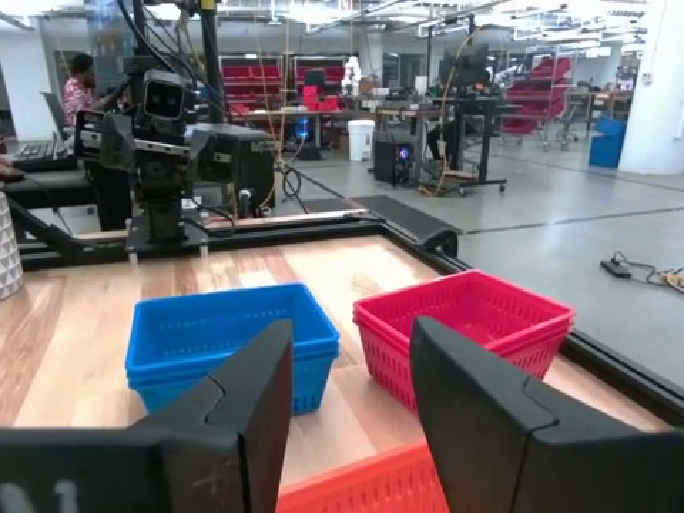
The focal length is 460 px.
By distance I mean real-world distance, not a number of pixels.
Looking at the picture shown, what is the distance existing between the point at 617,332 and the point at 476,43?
2.77 m

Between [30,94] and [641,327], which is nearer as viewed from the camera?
[641,327]

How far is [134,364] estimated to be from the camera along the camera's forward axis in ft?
1.05

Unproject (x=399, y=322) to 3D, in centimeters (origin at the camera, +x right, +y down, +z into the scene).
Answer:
(5.4, 6.3, 44.8)

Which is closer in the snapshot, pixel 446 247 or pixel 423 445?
pixel 423 445

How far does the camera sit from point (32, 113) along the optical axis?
3.15 meters

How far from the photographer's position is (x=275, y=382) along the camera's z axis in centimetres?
7.7

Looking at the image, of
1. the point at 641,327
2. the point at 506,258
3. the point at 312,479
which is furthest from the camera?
the point at 506,258

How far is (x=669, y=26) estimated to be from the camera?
3.78 meters

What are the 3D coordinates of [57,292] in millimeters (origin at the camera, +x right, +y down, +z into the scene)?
(-351, 45, 545)

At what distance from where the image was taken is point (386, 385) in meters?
0.41

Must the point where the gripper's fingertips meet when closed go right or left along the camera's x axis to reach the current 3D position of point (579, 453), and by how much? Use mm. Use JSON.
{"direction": "right", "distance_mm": 23}

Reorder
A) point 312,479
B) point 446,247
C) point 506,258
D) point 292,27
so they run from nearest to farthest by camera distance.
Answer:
point 312,479 < point 446,247 < point 506,258 < point 292,27

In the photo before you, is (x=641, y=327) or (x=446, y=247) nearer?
(x=446, y=247)

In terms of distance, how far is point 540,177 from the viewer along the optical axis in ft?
14.16

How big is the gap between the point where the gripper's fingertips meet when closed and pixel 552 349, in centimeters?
35.7

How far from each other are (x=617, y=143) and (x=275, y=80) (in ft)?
10.22

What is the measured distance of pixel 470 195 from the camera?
12.367 ft

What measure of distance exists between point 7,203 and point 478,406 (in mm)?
729

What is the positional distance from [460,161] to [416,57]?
107.5cm

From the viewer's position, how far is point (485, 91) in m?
3.76

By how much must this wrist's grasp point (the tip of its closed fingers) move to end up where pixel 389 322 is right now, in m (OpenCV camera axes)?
(0.042, 0.043, 0.331)

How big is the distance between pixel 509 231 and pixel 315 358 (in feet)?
9.96

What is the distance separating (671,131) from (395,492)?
472.3 centimetres

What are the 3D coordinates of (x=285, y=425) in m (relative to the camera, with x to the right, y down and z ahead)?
(-0.011, 0.034, 0.091)

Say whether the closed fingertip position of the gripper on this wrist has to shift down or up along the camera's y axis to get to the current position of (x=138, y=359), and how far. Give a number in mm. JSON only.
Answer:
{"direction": "down", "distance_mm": 57}

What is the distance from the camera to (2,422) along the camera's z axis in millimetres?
336
